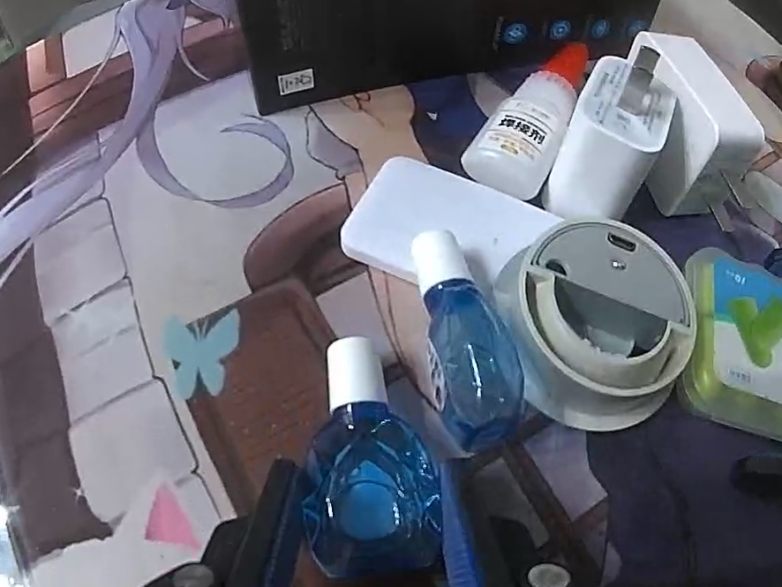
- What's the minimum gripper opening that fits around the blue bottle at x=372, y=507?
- 27 mm
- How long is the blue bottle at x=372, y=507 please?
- 55 mm
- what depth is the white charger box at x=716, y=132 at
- 127 mm
